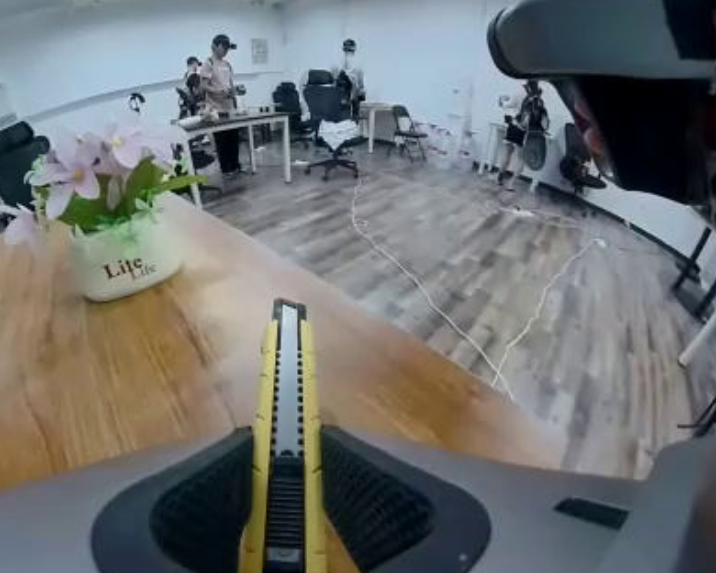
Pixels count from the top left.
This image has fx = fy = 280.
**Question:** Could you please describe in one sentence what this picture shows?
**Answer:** A gripper is positioned around a yellow and black utility knife at a wooden table with a pot of pink flowers, while people stand among desks and chairs in the white-walled room beyond.

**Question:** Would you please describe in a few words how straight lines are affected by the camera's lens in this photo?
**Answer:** Curved by wide-angle distortion

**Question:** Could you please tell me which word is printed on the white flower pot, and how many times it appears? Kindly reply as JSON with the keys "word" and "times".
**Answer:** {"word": "Life", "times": 2}

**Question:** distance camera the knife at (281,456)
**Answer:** 10.2cm.

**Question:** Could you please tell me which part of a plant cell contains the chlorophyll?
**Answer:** The chloroplasts

